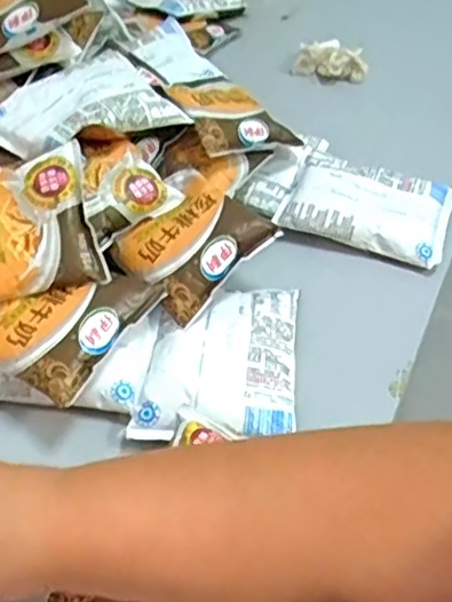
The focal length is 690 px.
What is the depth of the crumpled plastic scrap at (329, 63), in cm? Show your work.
Endpoints: (297, 55), (368, 67)
True size ~ 7.4 cm
Size in the image = sqrt((368 - 297)**2 + (67 - 55)**2) = 72 px
Distance = focal length * true size / size in the image = 690 * 7.4 / 72 = 70.9 cm
